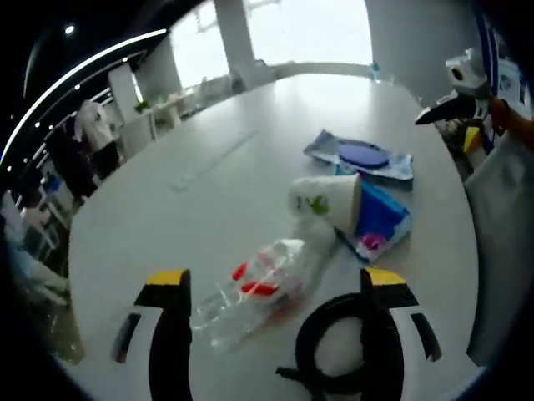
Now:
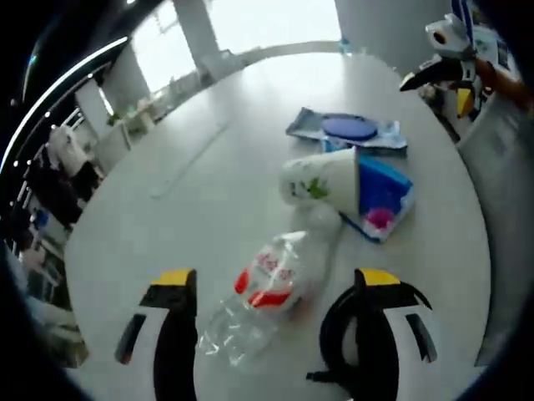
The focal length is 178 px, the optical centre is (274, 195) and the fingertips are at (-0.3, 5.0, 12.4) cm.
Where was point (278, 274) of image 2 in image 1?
[272, 270]
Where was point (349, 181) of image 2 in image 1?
[347, 204]
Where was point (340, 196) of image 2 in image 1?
[338, 216]
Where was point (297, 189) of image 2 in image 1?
[302, 203]
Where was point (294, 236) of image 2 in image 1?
[292, 243]
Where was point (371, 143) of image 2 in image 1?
[380, 172]
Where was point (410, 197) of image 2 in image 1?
[405, 226]
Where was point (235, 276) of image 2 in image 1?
[235, 267]
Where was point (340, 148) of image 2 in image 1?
[349, 173]
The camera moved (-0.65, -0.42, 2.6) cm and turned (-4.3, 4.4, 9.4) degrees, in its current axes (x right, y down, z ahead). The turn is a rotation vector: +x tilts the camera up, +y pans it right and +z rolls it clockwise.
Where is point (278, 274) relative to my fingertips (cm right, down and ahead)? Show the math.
Same point in image 1: (272, 270)
Lens distortion: small
Corrected for the turn = (272, 270) rotated by (4.3, -4.4, -9.4) degrees = (269, 255)
Disparity in y = 255 − 274 = -19 px
Pixels from centre = 255 − 195 = 60 px
Depth = (focal length × move down − pixels from centre × move ahead) / disparity = (178 × (-0.42) − 60 × 2.6) / (-19) = (-74.76 − 156) / (-19) = -230.76 / (-19) = 12.1 cm
Right of the camera ≈ 0.3 cm
Down from the camera ≈ 5.8 cm
From the fingertips = (right, down, depth) − fingertips = (0.3, 5.8, 12.1) − (-0.3, 5.0, 12.4) = (0.6, 0.8, -0.3) cm
Would the fingertips close on that exact spot? yes
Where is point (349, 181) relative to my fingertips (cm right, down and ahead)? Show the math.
Same point in image 1: (347, 204)
Lens distortion: small
Corrected for the turn = (347, 204) rotated by (4.3, -4.4, -9.4) degrees = (331, 180)
Disparity in x = 331 − 349 = -18 px
Pixels from centre = 331 − 274 = 57 px
Depth = (focal length × move right − pixels from centre × move ahead) / disparity = (178 × (-0.65) − 57 × 2.6) / (-18) = (-115.7 − 148.2) / (-18) = -263.9 / (-18) = 14.7 cm
Right of the camera ≈ 6.6 cm
Down from the camera ≈ -1.2 cm
From the fingertips = (right, down, depth) − fingertips = (6.6, -1.2, 14.7) − (-0.3, 5.0, 12.4) = (6.9, -6.2, 2.3) cm
Would the fingertips close on that exact spot? no
